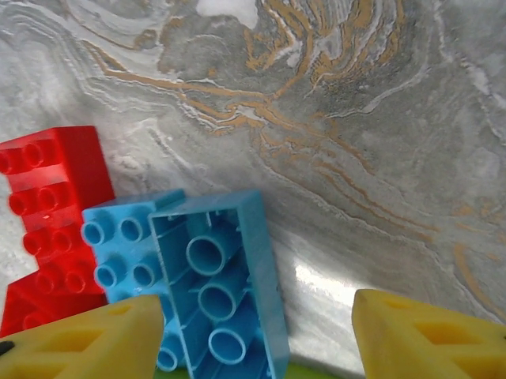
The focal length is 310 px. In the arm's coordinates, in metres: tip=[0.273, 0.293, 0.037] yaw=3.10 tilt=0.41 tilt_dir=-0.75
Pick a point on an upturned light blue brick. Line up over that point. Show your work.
Upturned light blue brick: pixel (225, 305)
Where the gripper would land: (259, 303)
Error right in the image ≈ -0.013 m
Error up in the image ≈ -0.004 m
Image right, in the arm's axes = (cos(yaw), sin(yaw)) = (cos(3.10), sin(3.10)) = (-0.999, 0.042)
Image up, in the arm's axes = (-sin(yaw), cos(yaw)) = (-0.042, -0.999)
Move = error right × image right + error up × image up = -0.013 × (-0.999, 0.042) + (-0.004) × (-0.042, -0.999) = (0.013, 0.003) m
New position = tip + move = (0.273, 0.293) + (0.013, 0.003) = (0.286, 0.296) m
Length of the move = √(0.013² + 0.003²) = 0.013 m
Lined up already (within 0.02 m)? 0.013 < 0.02, so yes
